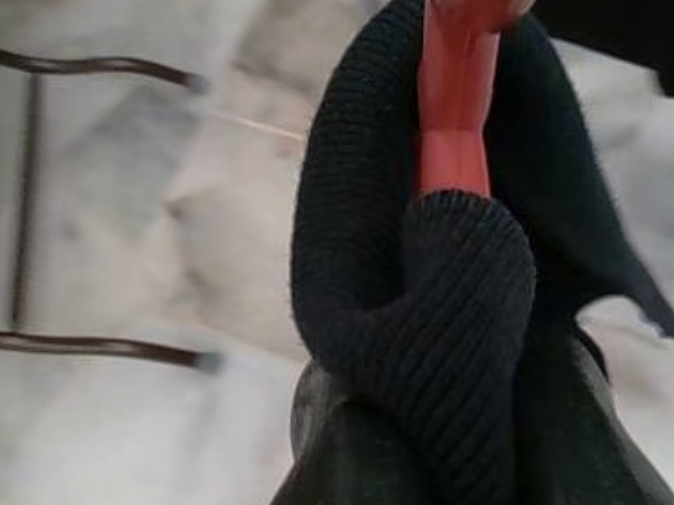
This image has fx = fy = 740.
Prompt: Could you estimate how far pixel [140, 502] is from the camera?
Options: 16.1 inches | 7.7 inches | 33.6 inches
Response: 33.6 inches

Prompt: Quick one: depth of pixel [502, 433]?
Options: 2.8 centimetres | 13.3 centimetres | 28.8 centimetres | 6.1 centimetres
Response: 6.1 centimetres

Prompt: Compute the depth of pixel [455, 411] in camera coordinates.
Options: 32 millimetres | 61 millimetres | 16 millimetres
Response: 61 millimetres

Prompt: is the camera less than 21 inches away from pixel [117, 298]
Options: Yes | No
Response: No

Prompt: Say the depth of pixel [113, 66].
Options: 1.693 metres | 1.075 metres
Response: 1.075 metres

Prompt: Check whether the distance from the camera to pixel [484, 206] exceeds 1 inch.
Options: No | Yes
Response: Yes

